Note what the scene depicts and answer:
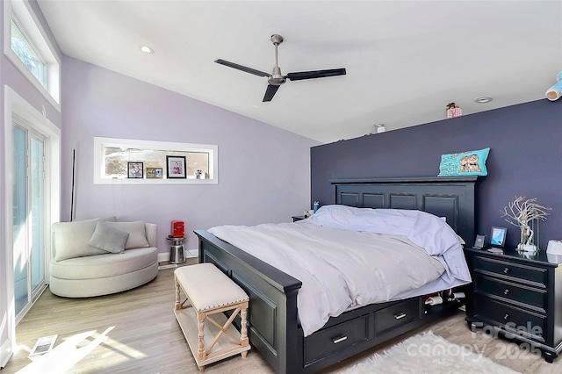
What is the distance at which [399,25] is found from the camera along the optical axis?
244 cm

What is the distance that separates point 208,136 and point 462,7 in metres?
4.25

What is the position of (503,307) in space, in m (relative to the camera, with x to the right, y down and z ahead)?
(1.94, 1.05, 2.40)

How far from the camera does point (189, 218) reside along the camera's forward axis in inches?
203

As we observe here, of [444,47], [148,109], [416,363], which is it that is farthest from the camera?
[148,109]

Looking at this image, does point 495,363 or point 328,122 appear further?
point 328,122

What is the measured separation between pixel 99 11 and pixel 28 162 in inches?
74.4

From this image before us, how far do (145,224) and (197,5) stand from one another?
317 cm

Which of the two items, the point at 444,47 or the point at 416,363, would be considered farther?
the point at 444,47

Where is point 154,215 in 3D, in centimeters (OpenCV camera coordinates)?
(-223, 50, 487)

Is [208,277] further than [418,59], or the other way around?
[418,59]

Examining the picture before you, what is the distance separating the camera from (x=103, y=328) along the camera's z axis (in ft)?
8.55

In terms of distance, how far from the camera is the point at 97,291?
3312 millimetres

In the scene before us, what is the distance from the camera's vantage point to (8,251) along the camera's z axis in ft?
7.27

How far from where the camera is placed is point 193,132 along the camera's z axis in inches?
203

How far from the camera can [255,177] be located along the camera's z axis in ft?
19.0

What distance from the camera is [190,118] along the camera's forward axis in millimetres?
5141

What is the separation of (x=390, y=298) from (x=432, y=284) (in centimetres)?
62

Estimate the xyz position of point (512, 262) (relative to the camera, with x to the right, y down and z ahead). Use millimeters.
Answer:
(1966, 638, 2338)

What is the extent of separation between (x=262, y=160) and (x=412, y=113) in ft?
9.77

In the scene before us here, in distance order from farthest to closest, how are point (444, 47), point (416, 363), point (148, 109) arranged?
point (148, 109)
point (444, 47)
point (416, 363)

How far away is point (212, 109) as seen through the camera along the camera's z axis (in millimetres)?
5324

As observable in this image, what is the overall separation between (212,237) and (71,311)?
5.56 ft
